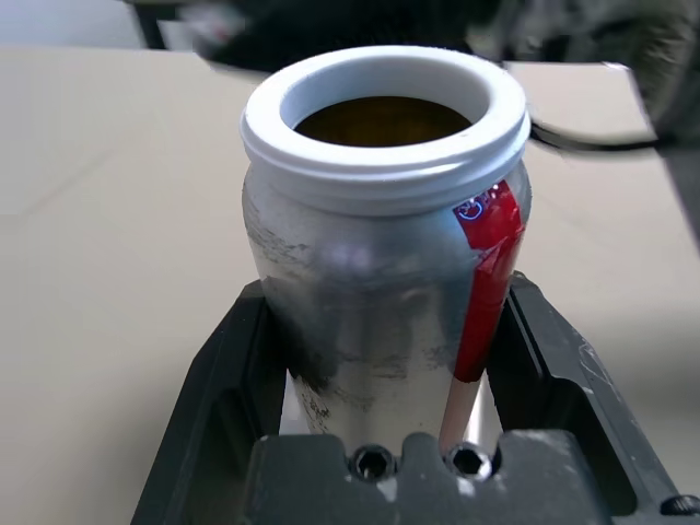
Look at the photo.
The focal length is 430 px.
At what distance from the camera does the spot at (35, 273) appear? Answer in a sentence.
The camera is 33.5 cm from the spot at (35, 273).
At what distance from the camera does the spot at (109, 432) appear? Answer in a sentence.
The camera is 24.4 cm from the spot at (109, 432).
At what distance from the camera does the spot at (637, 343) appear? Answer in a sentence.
The camera is 29.8 cm from the spot at (637, 343).
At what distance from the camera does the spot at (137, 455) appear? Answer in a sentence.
The camera is 23.4 cm from the spot at (137, 455).
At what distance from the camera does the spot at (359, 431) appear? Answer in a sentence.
The camera is 10.9 cm from the spot at (359, 431).
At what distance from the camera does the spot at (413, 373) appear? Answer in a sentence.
The camera is 9.2 cm from the spot at (413, 373).
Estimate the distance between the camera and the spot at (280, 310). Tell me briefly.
Maybe 9.5 cm.
